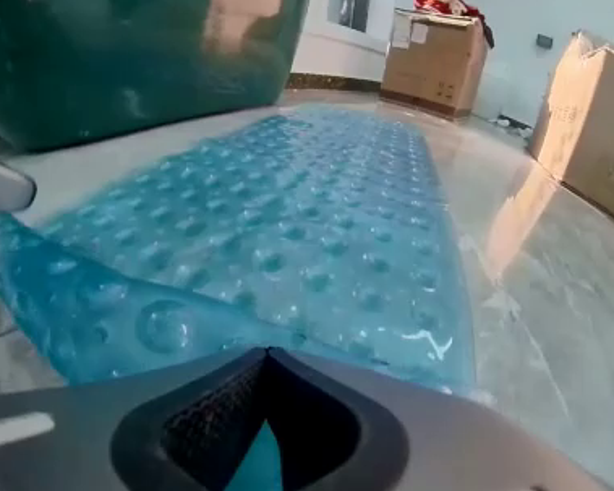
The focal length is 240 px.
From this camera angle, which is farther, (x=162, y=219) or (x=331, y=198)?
(x=331, y=198)

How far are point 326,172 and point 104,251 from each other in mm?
292

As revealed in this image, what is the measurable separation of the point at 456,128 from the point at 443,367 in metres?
1.150

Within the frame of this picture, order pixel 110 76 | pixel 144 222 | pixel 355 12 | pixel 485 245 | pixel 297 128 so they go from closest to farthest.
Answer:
pixel 144 222, pixel 485 245, pixel 110 76, pixel 297 128, pixel 355 12

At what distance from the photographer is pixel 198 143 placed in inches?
15.55

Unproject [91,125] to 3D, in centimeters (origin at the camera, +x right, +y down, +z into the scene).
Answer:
(-41.3, -23.4, 33.9)

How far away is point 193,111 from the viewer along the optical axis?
0.511 metres

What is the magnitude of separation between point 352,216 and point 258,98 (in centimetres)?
61.2

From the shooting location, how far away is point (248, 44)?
0.515 meters

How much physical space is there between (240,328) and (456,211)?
314 millimetres

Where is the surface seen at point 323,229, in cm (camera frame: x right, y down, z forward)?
(1.6, -1.6, 23.8)

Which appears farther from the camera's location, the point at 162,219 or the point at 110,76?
the point at 110,76

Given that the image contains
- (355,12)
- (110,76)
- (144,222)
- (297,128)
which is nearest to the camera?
(144,222)

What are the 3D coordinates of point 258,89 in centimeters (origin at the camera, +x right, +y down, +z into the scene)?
(-13.5, -46.5, 64.6)

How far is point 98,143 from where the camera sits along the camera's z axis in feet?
1.210

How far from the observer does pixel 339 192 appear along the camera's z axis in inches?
12.01

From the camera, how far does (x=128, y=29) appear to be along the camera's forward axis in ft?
0.917

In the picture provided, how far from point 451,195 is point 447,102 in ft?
3.813

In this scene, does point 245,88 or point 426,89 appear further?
point 426,89

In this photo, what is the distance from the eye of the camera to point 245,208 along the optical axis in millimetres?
250

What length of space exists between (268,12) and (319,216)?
0.641 m

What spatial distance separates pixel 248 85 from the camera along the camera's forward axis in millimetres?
604

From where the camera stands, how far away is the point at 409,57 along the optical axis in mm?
1121
